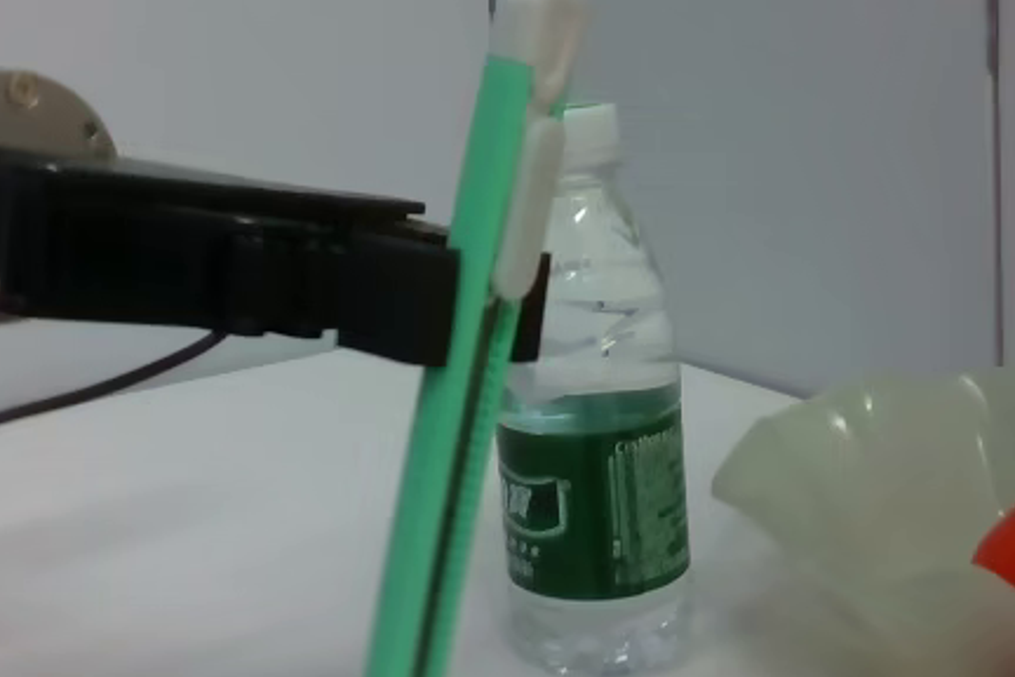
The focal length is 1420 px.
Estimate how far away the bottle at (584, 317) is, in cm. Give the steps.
Physical size ≈ 17.7 cm
Edges: (574, 105), (601, 676)
Apparent size = √((601 − 574)² + (676 − 105)²) = 572 px
Depth = focal length × physical size ÷ apparent size = 1420 × 17.7 ÷ 572 = 43.9 cm
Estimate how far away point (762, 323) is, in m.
0.737
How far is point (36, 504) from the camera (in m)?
0.655
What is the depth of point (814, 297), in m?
0.698
